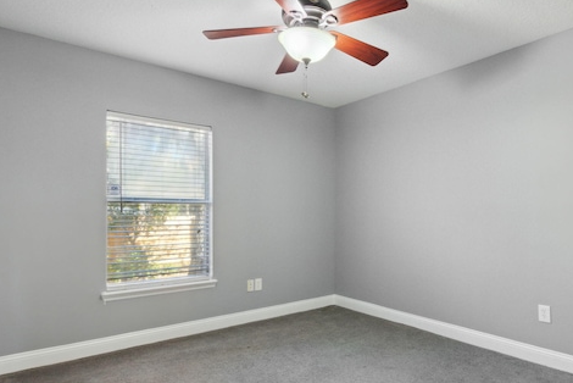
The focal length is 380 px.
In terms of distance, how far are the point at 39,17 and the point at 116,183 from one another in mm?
1251

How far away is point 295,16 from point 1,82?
87.4 inches

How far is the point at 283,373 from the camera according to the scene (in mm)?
2640

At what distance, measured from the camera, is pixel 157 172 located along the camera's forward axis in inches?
141

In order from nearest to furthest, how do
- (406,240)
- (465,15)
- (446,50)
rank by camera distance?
(465,15) → (446,50) → (406,240)

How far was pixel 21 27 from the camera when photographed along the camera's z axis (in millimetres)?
2984

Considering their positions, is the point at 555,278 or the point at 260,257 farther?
the point at 260,257

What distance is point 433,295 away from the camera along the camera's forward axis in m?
3.48

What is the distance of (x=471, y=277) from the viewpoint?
124 inches

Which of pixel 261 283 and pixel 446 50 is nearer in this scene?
pixel 446 50

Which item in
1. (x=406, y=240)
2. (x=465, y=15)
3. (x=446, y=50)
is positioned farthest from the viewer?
(x=406, y=240)

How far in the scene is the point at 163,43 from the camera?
10.2 ft

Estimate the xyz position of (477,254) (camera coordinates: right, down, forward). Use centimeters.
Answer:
(167, 55, 313)

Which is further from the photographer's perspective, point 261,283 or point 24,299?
point 261,283

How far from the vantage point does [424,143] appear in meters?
3.67

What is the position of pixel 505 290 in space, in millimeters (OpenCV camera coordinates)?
(1804, 817, 2907)

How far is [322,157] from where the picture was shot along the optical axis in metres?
4.65

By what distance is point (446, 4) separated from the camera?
7.84ft

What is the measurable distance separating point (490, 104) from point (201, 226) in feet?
9.41

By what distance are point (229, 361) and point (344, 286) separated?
6.50 ft

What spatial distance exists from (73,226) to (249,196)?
1.58m

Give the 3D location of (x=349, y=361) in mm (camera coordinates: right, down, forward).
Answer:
(489, 1318, 2819)

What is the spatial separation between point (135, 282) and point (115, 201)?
0.72 m
